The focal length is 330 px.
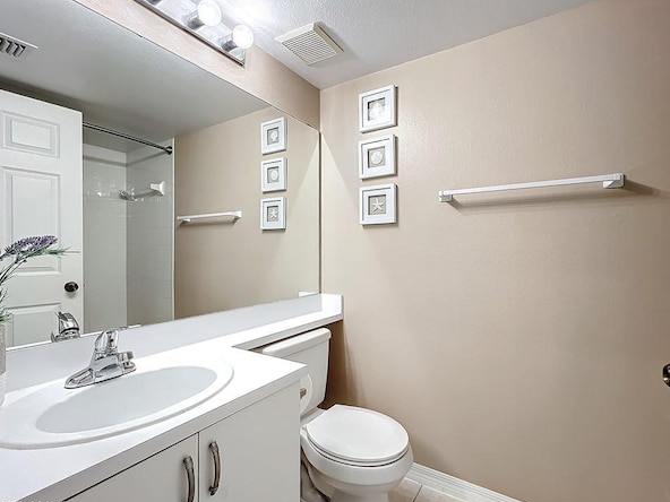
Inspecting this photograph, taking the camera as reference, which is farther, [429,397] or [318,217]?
[318,217]

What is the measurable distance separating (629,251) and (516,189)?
1.47ft

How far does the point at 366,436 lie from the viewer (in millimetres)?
1320

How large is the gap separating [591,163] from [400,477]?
4.49 feet

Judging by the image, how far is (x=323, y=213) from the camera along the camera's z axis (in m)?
1.96

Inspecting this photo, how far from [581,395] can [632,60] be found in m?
1.26

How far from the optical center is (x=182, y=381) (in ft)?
3.49

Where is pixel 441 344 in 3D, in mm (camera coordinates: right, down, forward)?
(509, 443, 1570)

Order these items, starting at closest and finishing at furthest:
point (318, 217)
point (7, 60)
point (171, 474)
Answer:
point (171, 474)
point (7, 60)
point (318, 217)

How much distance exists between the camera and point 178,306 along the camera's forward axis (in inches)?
51.2

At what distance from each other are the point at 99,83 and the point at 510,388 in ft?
6.33

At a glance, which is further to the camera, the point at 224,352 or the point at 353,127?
the point at 353,127

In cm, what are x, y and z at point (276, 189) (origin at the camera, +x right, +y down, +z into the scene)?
(-30, -32, 176)

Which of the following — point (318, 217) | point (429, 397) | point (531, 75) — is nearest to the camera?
point (531, 75)

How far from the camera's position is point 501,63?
56.2 inches

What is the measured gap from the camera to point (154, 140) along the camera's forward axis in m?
1.27

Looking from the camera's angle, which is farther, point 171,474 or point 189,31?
point 189,31

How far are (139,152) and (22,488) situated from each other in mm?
1014

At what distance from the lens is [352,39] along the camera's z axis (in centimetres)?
150

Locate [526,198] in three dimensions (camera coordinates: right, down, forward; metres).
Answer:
(0.80, -0.22, 1.37)

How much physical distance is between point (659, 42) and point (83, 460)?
1.99m

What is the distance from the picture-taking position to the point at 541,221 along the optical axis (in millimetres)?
1343

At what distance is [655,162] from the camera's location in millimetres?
1144
